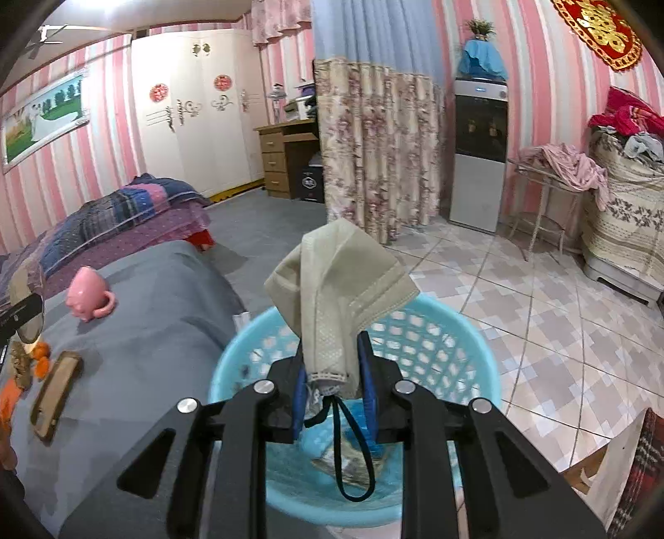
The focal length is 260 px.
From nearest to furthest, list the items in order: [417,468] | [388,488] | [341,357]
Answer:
1. [417,468]
2. [341,357]
3. [388,488]

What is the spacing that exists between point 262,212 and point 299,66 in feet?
5.60

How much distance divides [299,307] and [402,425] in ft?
0.25

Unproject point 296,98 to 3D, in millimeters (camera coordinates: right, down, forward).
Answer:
(-364, -1725, 2099)

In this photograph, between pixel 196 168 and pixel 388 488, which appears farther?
pixel 196 168

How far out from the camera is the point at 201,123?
213.7cm

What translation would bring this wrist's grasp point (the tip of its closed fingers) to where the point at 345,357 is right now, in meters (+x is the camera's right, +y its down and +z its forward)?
(0.004, -0.004, -0.034)

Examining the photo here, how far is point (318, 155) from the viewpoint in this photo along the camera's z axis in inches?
84.99

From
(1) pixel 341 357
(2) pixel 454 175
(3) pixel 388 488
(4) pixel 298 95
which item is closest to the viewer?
(1) pixel 341 357

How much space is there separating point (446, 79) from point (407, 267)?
148.3 centimetres

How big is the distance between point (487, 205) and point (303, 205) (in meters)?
1.48

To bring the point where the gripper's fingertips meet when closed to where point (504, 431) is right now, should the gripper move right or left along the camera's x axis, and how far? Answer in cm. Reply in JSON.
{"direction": "right", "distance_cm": 4.6}

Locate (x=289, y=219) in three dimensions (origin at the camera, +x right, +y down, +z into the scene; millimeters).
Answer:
(-327, -394, 1890)

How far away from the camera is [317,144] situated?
216.8cm

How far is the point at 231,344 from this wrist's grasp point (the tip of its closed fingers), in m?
0.15

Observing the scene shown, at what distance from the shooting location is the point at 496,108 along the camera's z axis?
106.2 centimetres

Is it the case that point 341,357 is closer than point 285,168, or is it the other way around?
point 341,357

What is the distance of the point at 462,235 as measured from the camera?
1492 mm

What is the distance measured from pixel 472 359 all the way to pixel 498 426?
0.18 metres

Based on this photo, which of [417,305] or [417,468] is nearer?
[417,468]

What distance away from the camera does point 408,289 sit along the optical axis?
4.73 inches

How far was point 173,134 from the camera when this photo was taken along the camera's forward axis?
1951mm

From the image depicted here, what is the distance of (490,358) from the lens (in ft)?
0.61

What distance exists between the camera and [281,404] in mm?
72

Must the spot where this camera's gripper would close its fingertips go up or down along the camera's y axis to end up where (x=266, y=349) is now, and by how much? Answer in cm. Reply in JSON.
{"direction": "down", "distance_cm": 4.8}

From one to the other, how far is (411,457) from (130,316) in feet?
1.29

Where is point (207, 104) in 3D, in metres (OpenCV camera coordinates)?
(-1.357, -1.812, 2.082)
